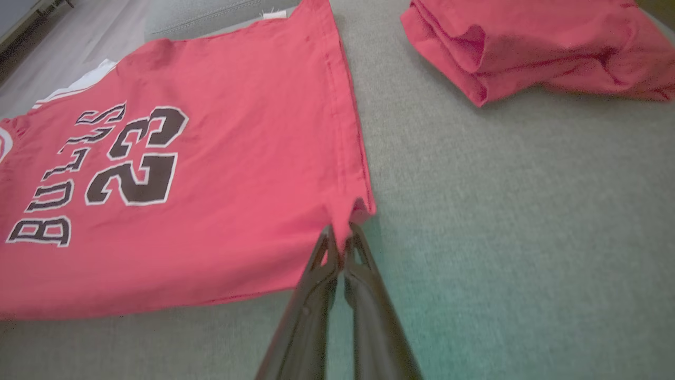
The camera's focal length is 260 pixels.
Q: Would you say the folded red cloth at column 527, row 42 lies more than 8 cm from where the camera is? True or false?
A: true
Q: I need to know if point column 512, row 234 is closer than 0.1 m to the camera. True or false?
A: false
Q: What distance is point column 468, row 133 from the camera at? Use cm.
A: 16.8 cm
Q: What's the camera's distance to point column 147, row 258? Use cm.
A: 16.2 cm
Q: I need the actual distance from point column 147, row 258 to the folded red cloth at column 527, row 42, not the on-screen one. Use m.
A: 0.261 m
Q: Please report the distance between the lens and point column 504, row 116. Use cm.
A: 16.9 cm
